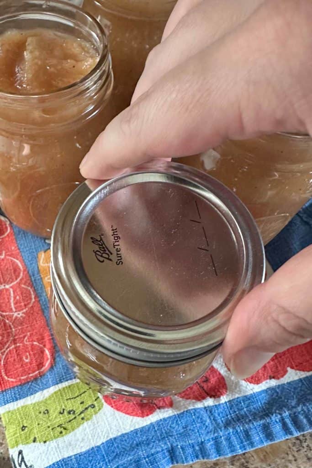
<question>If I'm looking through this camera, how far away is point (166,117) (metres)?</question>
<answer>~0.233 meters.</answer>
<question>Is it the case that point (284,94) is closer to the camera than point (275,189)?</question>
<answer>Yes.</answer>
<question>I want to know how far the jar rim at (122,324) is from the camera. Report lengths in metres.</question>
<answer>~0.237 meters.</answer>
